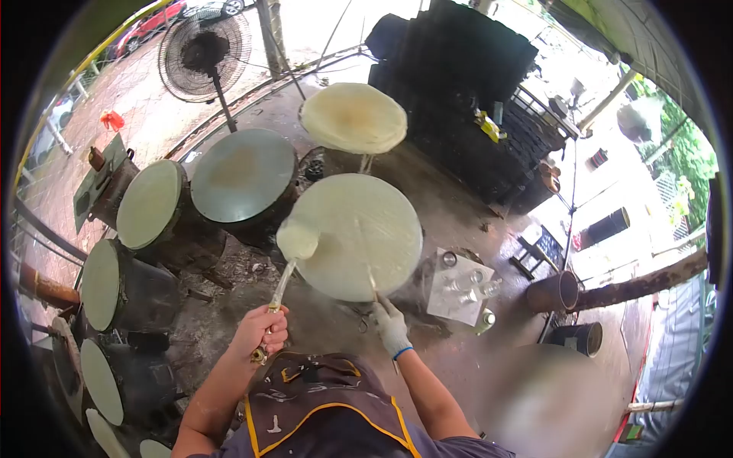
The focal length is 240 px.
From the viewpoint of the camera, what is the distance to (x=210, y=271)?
1032mm

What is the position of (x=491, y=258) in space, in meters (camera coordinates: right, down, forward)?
(0.996, 0.212, 1.712)

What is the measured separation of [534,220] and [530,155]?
0.87 m

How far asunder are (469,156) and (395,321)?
1366 mm

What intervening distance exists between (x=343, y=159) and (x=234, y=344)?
0.83 meters

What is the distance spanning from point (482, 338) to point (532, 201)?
1.21 metres

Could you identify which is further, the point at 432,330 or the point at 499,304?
the point at 499,304

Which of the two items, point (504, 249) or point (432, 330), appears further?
point (504, 249)

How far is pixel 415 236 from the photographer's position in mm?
699

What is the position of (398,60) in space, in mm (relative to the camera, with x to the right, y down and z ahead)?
(228, -1291, 1404)

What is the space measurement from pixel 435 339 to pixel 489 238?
924 mm

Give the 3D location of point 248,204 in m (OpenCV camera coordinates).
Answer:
(-0.369, -0.088, 0.652)

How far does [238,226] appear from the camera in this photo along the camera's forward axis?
681mm

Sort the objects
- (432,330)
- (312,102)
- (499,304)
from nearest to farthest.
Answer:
1. (312,102)
2. (432,330)
3. (499,304)

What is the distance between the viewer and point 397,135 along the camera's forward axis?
0.80m

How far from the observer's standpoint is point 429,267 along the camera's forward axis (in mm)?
1042

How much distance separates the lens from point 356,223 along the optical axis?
2.038ft

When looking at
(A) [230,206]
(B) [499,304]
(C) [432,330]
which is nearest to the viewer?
(A) [230,206]

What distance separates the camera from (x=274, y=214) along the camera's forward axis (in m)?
0.72

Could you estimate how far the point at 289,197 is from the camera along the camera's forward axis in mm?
732

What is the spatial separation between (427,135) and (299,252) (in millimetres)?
1425

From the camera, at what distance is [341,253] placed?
60.3 cm

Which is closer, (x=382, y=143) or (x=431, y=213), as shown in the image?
(x=382, y=143)
